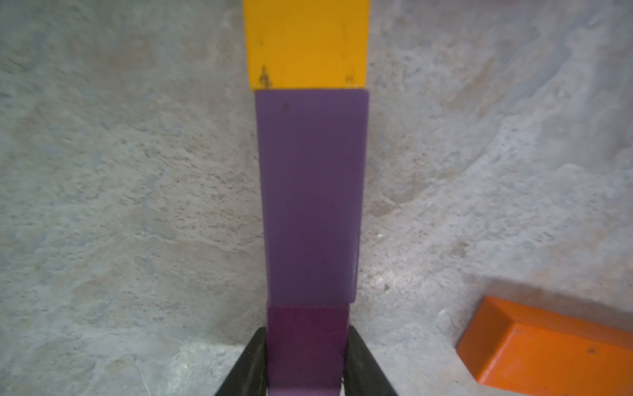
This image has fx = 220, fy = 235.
The off-center distance of the amber block at [526, 349] from the gripper centerline is 7.9cm to the right.
The gap from the gripper tips to the dark violet block at [306, 336] is around 2.1cm.
The amber block at [526, 349] has a depth from the camera of 7.9cm.
